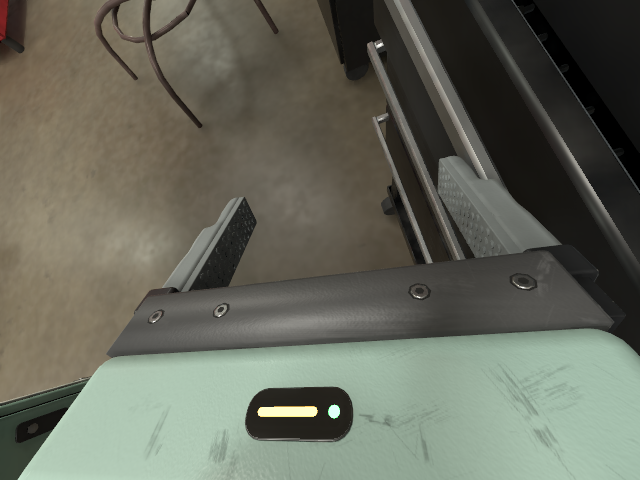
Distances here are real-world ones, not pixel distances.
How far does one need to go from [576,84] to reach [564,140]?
19.8 cm

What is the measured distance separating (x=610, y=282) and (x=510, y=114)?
0.085 meters

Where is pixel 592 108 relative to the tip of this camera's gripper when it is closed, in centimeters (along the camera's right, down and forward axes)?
(21.1, -8.0, 5.8)

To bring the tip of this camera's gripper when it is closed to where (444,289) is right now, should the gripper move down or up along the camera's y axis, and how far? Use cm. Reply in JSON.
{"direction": "down", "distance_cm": 3.8}

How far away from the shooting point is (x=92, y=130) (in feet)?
4.783

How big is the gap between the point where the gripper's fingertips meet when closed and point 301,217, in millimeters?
902

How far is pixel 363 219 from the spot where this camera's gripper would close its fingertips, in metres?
0.850

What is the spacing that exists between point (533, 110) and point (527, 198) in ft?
0.143

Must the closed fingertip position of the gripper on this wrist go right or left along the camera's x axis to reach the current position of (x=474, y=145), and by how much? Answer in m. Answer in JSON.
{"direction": "right", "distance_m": 0.062}

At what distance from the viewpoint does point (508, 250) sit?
77mm

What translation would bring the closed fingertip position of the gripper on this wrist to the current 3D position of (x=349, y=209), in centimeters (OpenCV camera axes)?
(10.5, -9.3, 85.5)

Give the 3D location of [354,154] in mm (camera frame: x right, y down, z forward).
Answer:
(141, -350, 1048)

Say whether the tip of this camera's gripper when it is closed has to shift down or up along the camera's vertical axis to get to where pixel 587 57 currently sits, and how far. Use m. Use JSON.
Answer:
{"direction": "up", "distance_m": 0.044}

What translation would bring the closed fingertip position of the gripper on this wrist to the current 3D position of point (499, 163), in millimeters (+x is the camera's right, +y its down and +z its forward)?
(93, -17, -2)

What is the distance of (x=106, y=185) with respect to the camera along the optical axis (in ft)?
4.405

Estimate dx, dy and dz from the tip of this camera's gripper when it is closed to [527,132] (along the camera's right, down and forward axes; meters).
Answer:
(0.086, -0.023, -0.031)

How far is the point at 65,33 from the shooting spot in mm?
1725

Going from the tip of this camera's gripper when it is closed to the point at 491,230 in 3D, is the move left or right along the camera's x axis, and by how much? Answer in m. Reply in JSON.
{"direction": "right", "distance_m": 0.047}

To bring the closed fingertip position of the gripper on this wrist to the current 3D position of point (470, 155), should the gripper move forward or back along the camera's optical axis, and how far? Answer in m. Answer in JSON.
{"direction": "back", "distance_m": 0.030}

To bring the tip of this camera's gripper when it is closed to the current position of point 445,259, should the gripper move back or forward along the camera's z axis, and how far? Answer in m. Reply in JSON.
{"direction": "forward", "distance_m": 0.226}
